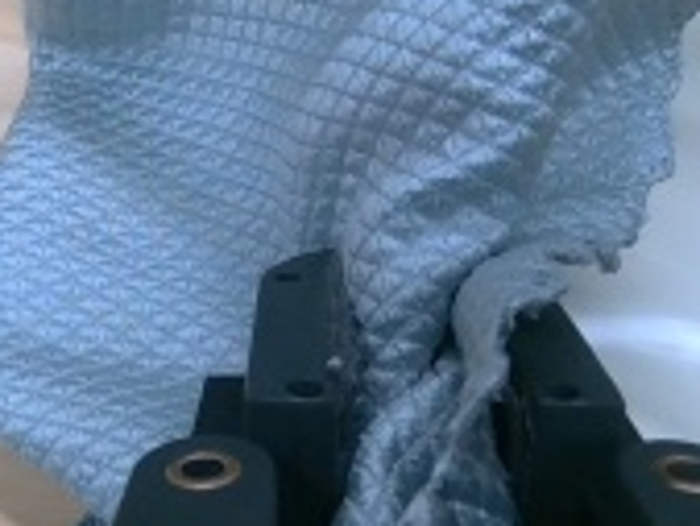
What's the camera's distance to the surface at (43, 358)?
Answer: around 94 mm
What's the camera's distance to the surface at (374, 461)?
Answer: around 83 mm
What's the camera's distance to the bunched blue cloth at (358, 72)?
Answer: around 98 mm
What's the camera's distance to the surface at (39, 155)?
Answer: around 112 mm
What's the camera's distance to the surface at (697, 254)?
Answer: around 136 mm
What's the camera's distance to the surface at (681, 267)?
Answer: around 135 mm
